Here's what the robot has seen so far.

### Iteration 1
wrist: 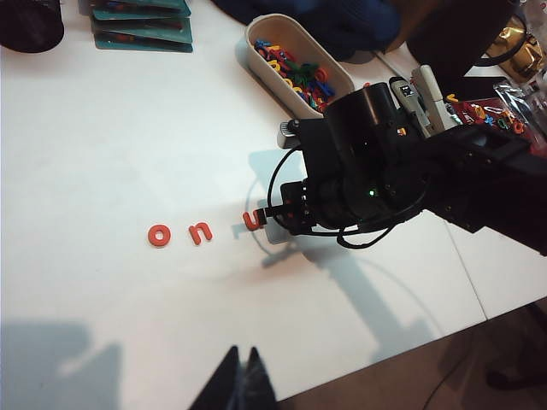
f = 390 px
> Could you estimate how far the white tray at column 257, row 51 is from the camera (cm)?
59.3
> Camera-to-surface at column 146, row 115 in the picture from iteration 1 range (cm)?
50.1
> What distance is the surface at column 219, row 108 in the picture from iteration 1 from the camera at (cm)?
54.9

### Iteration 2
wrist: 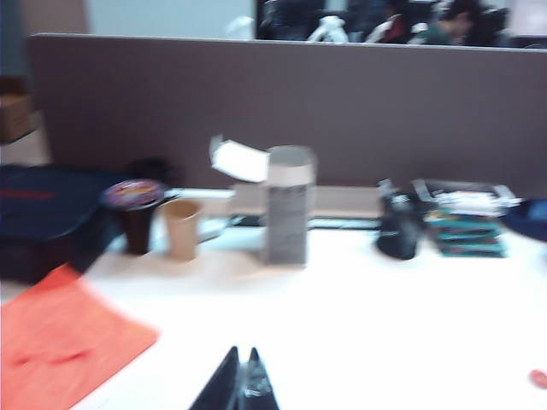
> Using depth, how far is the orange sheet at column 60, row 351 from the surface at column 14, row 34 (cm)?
185.0
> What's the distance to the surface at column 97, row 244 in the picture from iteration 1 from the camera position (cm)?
41.6
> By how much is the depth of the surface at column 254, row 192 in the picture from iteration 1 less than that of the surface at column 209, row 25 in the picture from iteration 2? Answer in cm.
156.0
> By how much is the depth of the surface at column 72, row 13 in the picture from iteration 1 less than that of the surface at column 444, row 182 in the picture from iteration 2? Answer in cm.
31.7
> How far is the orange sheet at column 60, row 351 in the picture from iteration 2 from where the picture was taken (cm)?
50.1
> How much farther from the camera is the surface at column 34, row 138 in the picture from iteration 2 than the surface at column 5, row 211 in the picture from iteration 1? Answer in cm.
89.1
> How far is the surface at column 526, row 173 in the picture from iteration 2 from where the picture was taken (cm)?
89.0
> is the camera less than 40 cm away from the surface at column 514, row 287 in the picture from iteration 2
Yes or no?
no
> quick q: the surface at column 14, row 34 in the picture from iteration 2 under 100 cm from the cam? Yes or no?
no
